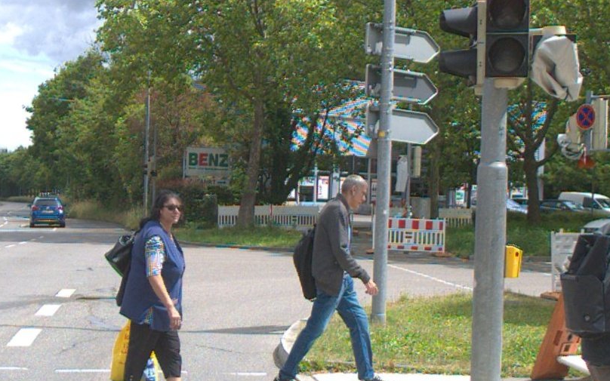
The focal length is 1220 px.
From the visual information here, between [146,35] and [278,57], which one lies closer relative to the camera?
[278,57]

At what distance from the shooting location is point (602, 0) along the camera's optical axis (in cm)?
3899

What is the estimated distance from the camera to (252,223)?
4657cm

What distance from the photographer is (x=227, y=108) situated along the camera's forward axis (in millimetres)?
49411

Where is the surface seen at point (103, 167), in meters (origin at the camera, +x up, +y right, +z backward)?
(1.30, -12.08, -72.74)

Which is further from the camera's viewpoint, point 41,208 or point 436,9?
point 41,208

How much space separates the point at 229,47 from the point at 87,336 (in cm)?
3342

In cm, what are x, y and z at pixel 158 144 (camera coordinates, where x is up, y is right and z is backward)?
(186, -615, -5105)

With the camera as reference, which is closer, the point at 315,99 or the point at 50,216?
the point at 315,99

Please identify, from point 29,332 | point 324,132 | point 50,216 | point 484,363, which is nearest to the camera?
point 484,363

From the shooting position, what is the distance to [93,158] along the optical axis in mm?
73167

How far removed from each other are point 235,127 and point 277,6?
8573mm

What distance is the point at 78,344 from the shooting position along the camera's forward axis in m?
12.6

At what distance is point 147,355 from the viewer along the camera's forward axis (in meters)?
8.59

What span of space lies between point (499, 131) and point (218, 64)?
671 inches

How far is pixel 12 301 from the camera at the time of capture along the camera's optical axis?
55.7 ft

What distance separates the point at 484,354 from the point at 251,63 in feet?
122

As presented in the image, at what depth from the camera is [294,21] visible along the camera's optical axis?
4017cm

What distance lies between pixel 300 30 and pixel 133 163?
63.8ft

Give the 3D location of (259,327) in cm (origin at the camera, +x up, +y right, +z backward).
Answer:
(-158, -55, -1471)

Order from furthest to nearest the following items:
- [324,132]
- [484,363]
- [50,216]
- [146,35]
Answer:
1. [50,216]
2. [324,132]
3. [146,35]
4. [484,363]

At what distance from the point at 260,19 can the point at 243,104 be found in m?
7.62

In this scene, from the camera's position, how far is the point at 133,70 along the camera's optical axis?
47.4 metres
